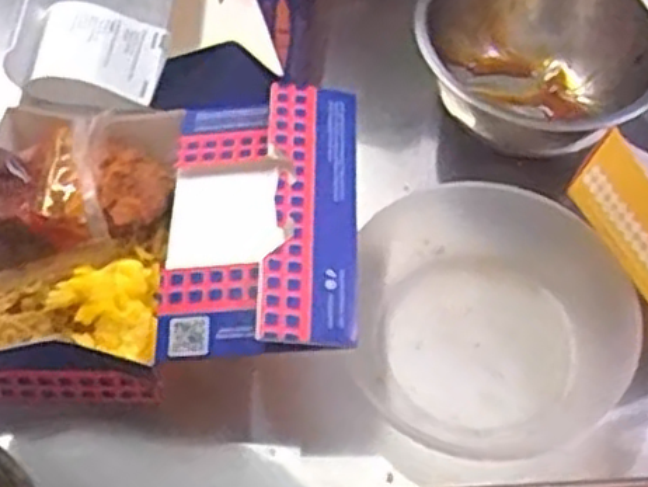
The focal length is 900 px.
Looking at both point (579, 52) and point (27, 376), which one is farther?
point (579, 52)

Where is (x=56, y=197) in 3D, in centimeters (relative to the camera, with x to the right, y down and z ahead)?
(-15.0, -2.6, 51.7)

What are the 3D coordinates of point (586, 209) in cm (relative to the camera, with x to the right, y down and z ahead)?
(15.8, -2.0, 52.9)

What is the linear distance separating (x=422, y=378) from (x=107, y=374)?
181 mm

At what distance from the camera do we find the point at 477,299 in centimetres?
56.4

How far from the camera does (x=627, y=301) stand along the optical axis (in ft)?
1.683

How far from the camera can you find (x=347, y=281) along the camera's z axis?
0.484 meters

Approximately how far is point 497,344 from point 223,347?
0.177m

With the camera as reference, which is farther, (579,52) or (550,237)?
(579,52)

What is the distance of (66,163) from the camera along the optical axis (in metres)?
0.522

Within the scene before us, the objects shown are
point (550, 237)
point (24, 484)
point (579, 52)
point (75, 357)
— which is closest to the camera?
point (24, 484)

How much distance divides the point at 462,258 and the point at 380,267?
0.178 feet

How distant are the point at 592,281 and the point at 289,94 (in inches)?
8.43

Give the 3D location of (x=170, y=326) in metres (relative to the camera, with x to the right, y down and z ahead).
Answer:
(-0.082, 0.044, 0.487)

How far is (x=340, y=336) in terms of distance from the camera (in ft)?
1.523

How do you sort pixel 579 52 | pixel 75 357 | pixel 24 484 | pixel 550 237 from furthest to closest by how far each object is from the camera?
pixel 579 52, pixel 550 237, pixel 75 357, pixel 24 484

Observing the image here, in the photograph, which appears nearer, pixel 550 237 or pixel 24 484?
pixel 24 484

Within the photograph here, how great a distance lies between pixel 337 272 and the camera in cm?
48.3

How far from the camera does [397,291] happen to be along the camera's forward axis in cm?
56.2

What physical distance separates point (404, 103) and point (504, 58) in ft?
0.305

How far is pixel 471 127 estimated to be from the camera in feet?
2.016

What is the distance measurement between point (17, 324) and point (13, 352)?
17 millimetres

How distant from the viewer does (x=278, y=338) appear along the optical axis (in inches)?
18.17
